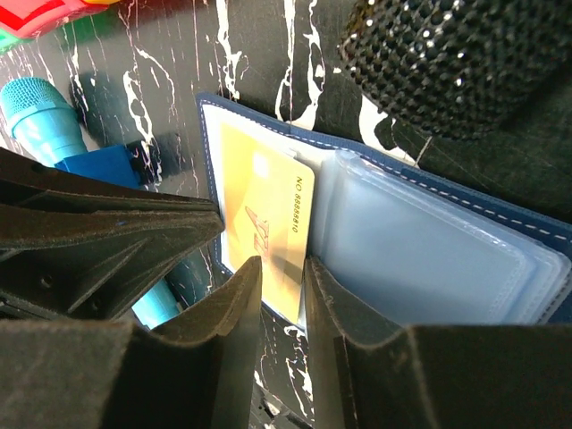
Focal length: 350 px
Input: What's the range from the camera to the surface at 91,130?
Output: Around 28.5 cm.
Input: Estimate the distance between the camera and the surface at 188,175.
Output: Around 20.2 cm.
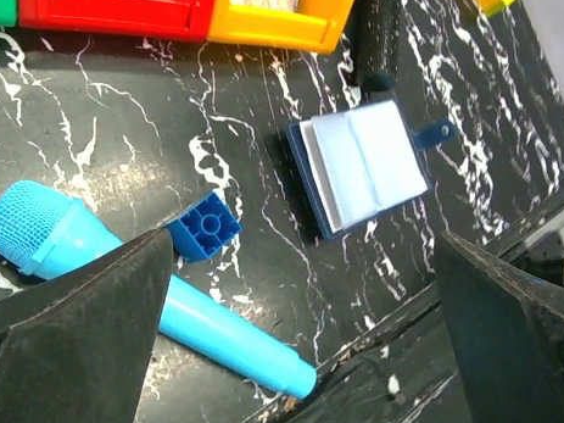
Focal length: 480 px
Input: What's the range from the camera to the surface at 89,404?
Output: Around 9.7 cm.
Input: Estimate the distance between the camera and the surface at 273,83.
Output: Around 40.8 cm.
